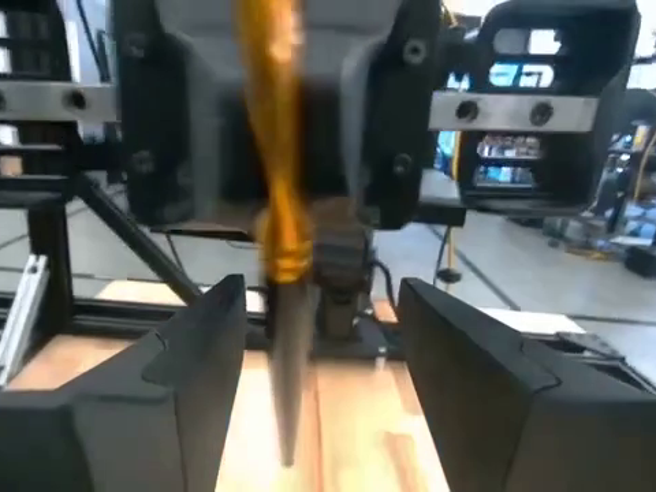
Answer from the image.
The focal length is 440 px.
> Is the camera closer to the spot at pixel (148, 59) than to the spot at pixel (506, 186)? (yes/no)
yes
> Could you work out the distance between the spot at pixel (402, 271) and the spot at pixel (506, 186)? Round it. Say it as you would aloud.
two hundred ninety-seven centimetres
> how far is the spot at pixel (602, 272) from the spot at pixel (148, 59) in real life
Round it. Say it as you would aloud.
four hundred twenty-two centimetres
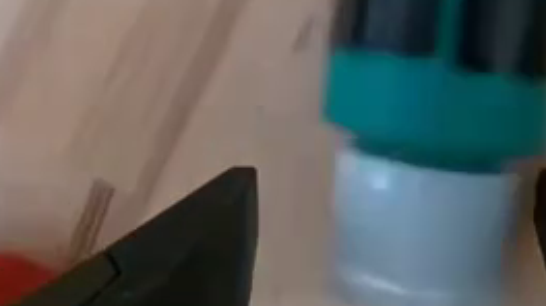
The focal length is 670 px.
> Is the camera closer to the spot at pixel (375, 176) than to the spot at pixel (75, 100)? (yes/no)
yes
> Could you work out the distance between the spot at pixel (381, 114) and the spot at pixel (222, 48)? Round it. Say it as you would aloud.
four centimetres
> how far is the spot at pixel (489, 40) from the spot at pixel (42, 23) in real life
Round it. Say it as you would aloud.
nine centimetres
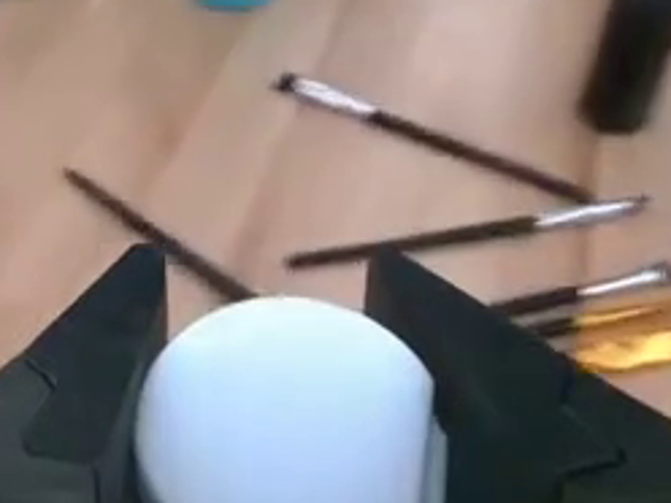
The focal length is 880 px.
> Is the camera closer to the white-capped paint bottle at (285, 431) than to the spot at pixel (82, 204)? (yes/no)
yes
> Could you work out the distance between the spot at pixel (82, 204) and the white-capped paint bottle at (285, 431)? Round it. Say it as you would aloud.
thirty-two centimetres
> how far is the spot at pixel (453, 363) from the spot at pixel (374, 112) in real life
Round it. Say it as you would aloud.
thirty-four centimetres
